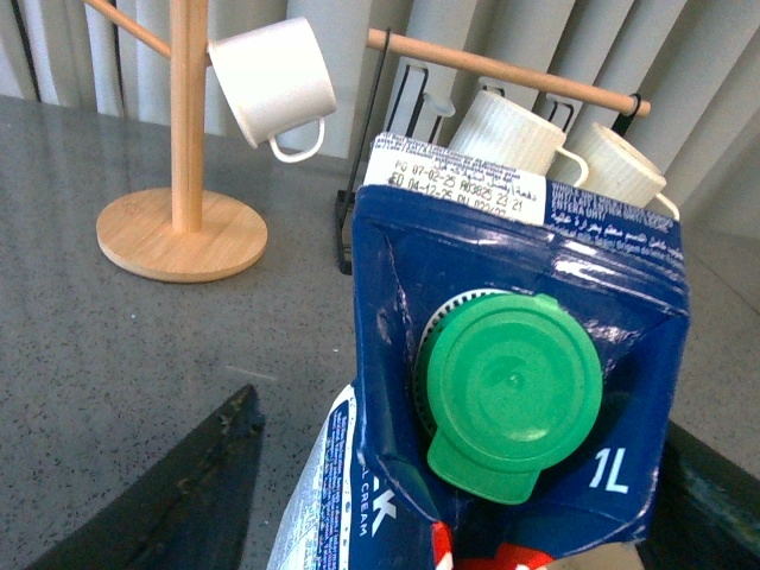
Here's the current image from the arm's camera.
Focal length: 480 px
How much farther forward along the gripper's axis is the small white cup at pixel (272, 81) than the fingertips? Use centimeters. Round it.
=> That'd be 26 cm.
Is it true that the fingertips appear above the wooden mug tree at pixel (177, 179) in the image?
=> No.
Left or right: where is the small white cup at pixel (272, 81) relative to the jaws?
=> The answer is left.
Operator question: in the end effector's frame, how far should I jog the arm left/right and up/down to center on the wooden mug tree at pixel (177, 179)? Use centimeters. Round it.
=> It's 16 cm left and 3 cm down in the gripper's frame.
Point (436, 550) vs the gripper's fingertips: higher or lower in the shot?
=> In the shot, point (436, 550) appears lower than the gripper's fingertips.
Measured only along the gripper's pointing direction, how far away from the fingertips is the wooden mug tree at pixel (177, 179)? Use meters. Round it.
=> Looks like 0.27 m.
